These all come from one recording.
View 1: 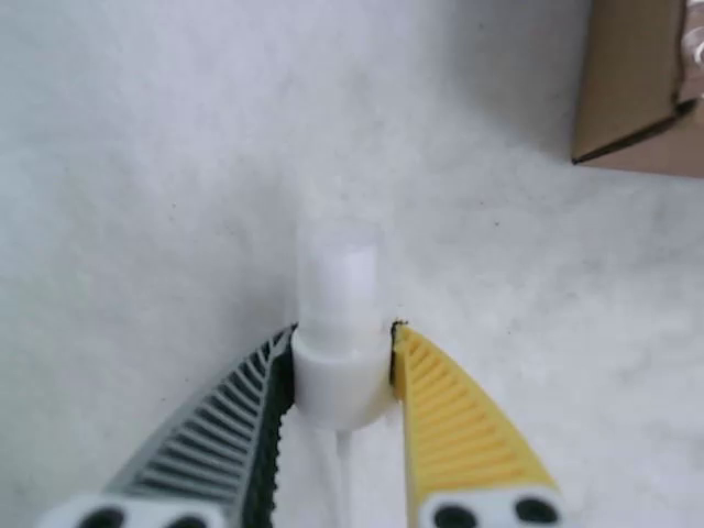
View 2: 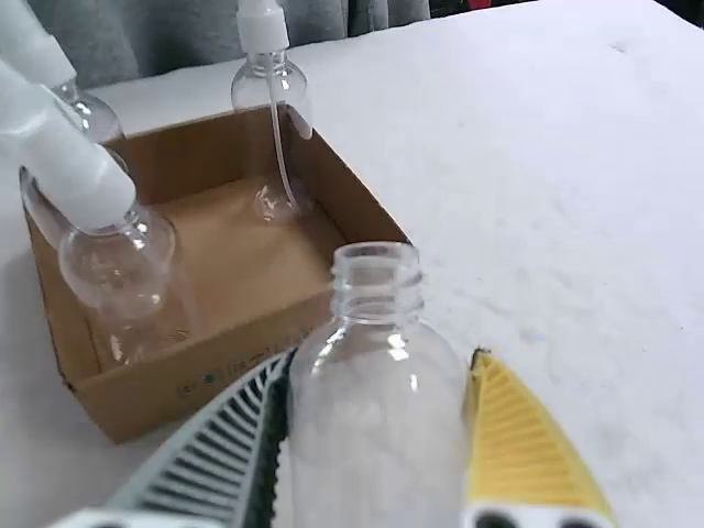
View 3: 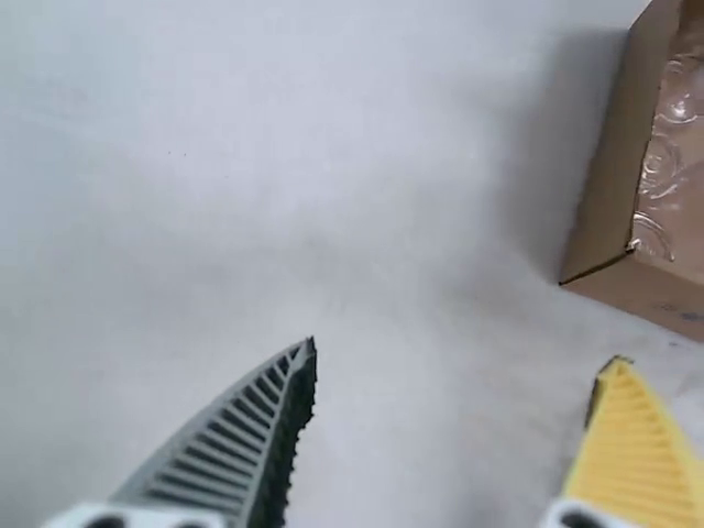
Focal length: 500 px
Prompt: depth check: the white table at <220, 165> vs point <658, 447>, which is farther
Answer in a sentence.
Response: The white table at <220, 165> is more distant.

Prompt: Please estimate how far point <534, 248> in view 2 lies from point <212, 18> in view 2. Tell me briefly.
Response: Roughly 334 millimetres.

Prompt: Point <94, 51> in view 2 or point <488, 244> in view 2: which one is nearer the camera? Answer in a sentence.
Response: Pretty sure it's point <488, 244> in view 2.

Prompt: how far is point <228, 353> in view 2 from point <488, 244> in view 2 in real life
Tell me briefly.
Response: Around 167 millimetres, point to point.

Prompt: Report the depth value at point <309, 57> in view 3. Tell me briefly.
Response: 240 millimetres, roughly.

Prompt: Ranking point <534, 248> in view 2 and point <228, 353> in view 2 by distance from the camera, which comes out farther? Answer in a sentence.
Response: Point <534, 248> in view 2 lies farther out.

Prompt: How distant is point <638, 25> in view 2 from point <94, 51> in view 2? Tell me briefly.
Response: About 511 millimetres.

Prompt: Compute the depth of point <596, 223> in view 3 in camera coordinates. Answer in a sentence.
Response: I'd say 199 millimetres.

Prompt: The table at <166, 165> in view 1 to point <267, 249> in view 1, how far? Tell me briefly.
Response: ~43 millimetres

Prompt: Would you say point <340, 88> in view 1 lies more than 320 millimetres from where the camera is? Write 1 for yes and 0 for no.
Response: 0

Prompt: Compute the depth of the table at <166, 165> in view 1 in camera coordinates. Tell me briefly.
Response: Roughly 159 millimetres.

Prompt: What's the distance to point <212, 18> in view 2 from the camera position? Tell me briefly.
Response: 430 millimetres from the camera.

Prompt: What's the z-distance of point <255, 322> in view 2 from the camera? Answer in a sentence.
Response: I'd say 211 millimetres.

